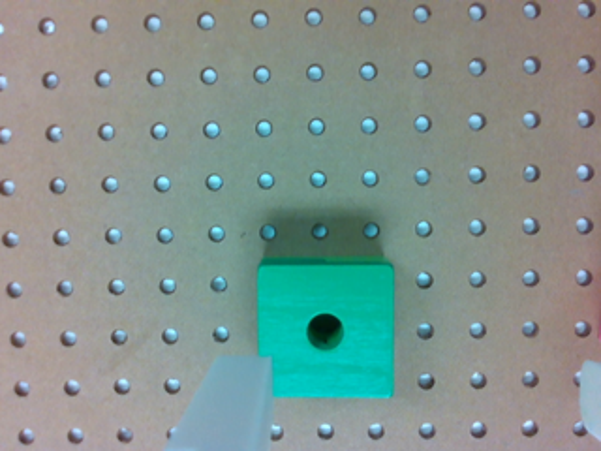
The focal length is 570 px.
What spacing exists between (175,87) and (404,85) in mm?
109

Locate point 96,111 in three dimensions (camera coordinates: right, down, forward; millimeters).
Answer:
(-98, -54, 277)

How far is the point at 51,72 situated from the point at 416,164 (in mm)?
179

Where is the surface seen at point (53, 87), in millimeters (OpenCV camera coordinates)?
(-118, -65, 277)

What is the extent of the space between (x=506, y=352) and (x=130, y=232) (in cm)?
19.2

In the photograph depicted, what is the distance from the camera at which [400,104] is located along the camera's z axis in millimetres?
273

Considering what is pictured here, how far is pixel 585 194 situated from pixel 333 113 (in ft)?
0.411

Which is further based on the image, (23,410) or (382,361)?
(23,410)

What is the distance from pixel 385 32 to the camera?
0.888 feet

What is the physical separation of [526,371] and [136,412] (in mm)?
194

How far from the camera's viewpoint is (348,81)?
0.895ft

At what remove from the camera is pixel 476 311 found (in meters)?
0.281

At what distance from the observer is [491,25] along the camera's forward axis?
0.884ft

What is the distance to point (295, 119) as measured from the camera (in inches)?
10.82

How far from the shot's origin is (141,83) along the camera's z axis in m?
0.275

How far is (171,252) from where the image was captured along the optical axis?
0.282 meters

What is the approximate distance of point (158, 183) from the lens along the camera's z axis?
11.05 inches

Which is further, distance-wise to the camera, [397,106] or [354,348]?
[397,106]

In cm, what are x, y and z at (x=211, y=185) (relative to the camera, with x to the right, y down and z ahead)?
(-4.4, -1.9, 28.1)

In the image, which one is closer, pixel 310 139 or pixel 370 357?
pixel 370 357

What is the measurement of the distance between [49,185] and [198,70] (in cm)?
9.1
